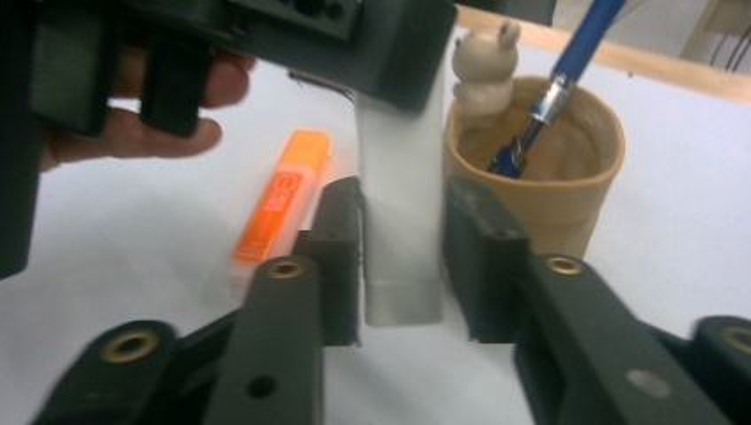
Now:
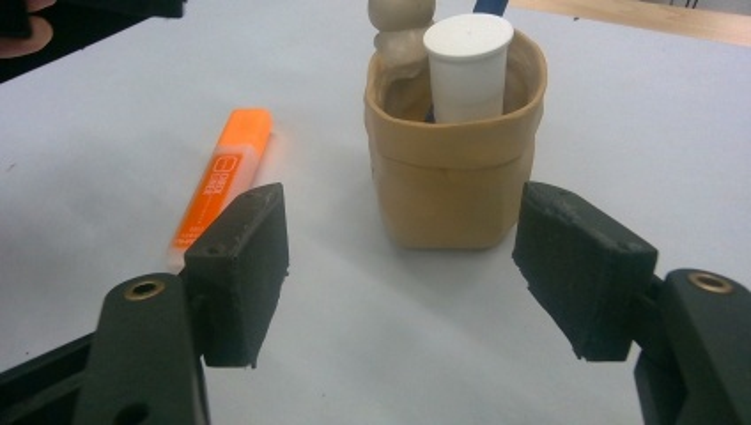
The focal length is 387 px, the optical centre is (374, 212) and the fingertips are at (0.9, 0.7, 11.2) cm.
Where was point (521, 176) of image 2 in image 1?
[584, 237]
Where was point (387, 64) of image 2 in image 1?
[465, 112]
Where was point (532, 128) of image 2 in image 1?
[601, 194]
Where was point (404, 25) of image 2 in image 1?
[486, 79]
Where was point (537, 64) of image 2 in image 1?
[614, 132]
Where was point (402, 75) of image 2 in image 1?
[478, 123]
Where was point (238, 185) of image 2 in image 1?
[297, 204]
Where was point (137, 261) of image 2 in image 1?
[198, 270]
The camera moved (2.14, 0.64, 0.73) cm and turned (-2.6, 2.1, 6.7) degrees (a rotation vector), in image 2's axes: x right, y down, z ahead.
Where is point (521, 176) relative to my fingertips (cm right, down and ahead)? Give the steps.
In image 1: (584, 237)
Lens distortion: small
Without the rotation = (584, 237) rotated by (2.6, -2.1, -6.7) degrees = (566, 196)
Shift in x = 566 - 521 = 45 px
Pixels from centre = 566 - 374 = 192 px
Depth = (focal length * move right - pixels from centre * move ahead) / shift = (387 * 2.14 - 192 * 0.73) / 45 = (828.18 - 140.16) / 45 = 688.02 / 45 = 15.3 cm
Right of the camera = (x - centre x) * depth / focal length = (521 - 374) * 15.3 / 387 = 5.8 cm
Down from the camera = (y - centre y) * depth / focal length = (176 - 212) * 15.3 / 387 = -1.4 cm
From the fingertips = (right, down, depth) - fingertips = (5.8, -1.4, 15.3) - (0.9, 0.7, 11.2) = (4.9, -2.1, 4.1) cm
Is that point where the fingertips would close? no
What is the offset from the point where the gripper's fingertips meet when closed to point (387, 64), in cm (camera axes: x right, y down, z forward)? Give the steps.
In image 1: (465, 112)
Lens distortion: small
Without the rotation = (465, 112) rotated by (2.6, -2.1, -6.7) degrees = (438, 85)
Shift in x = 438 - 387 = 51 px
Pixels from centre = 438 - 374 = 64 px
Depth = (focal length * move right - pixels from centre * move ahead) / shift = (387 * 2.14 - 64 * 0.73) / 51 = (828.18 - 46.72) / 51 = 781.46 / 51 = 15.3 cm
Right of the camera = (x - centre x) * depth / focal length = (387 - 374) * 15.3 / 387 = 0.5 cm
Down from the camera = (y - centre y) * depth / focal length = (64 - 212) * 15.3 / 387 = -5.9 cm
From the fingertips = (right, down, depth) - fingertips = (0.5, -5.9, 15.3) - (0.9, 0.7, 11.2) = (-0.4, -6.6, 4.1) cm
Is that point where the fingertips would close? no
